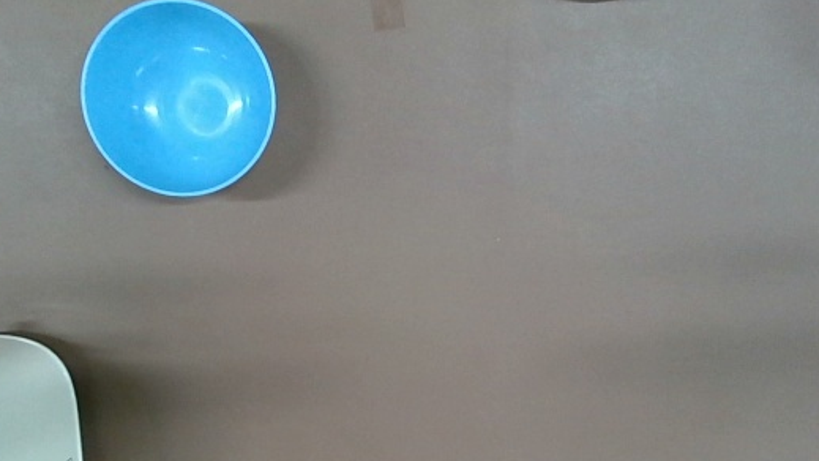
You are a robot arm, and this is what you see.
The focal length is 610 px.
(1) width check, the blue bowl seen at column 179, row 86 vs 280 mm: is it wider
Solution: No.
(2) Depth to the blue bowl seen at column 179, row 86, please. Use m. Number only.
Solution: 0.468
